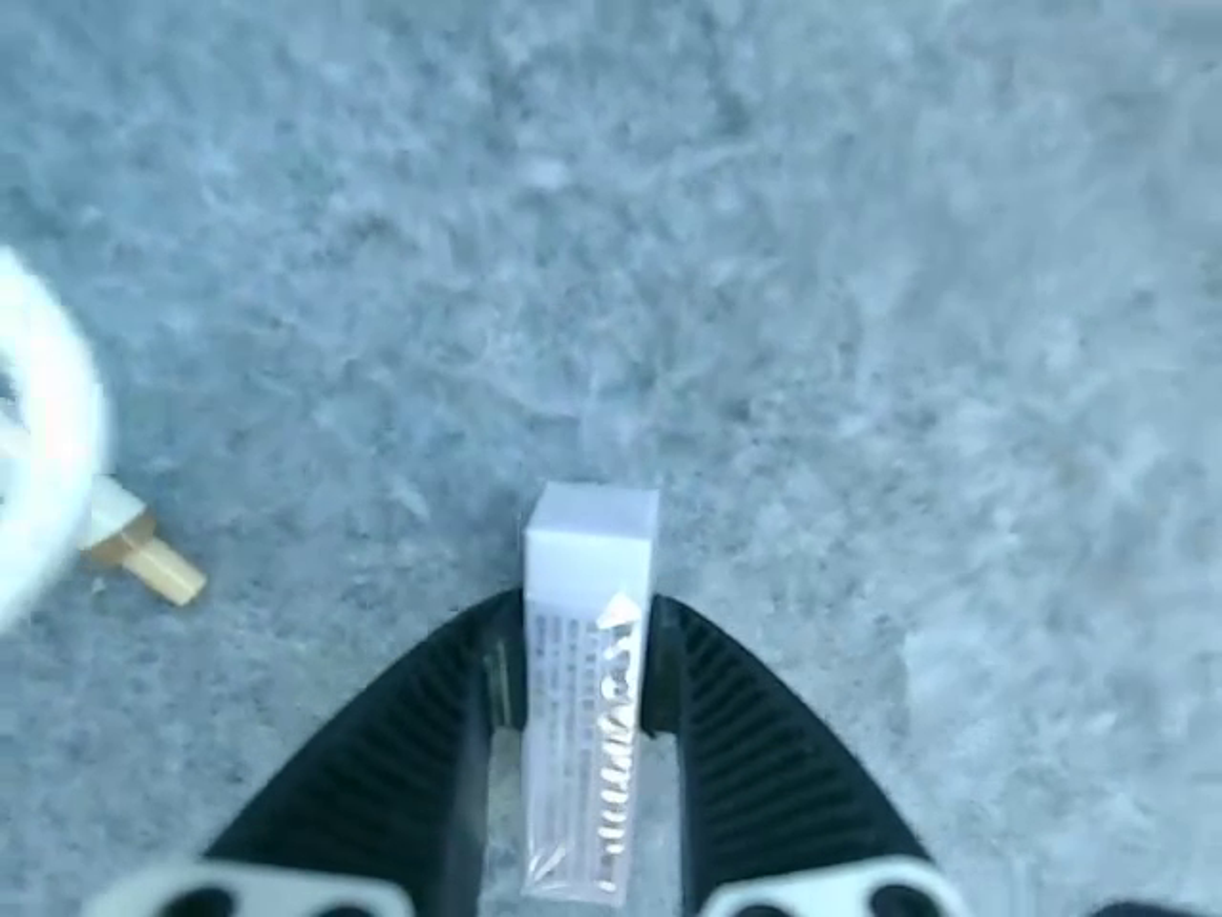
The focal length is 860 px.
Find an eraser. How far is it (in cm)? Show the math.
Position in the image: (583, 736)
Edges: (528, 689), (640, 698)
Size in the image = √((640 - 528)² + (698 - 689)²) = 112 px
Real size ≈ 1.5 cm
Distance = focal length · real size / size in the image = 860 · 1.5 / 112 = 11.5 cm
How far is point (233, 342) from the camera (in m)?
0.118
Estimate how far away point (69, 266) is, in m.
0.115
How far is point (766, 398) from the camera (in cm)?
12.0
